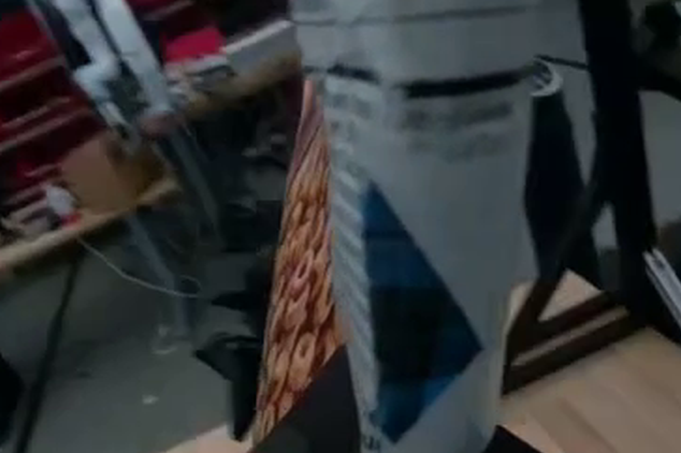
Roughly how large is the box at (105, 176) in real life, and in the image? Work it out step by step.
True size ~ 37.3 cm
Edges: (77, 197), (148, 145)
Apparent size = sqrt((148 - 77)**2 + (197 - 145)**2) = 88 px
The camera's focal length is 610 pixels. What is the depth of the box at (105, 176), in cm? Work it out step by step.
Distance from the camera = focal length * true size / apparent size = 610 * 37.3 / 88 = 258.6 cm
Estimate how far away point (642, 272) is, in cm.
72.6
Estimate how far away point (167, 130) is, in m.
2.462
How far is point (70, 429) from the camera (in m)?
2.566
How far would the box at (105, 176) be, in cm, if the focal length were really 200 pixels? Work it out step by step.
Distance from the camera = focal length * true size / apparent size = 200 * 37.3 / 88 = 84.8 cm
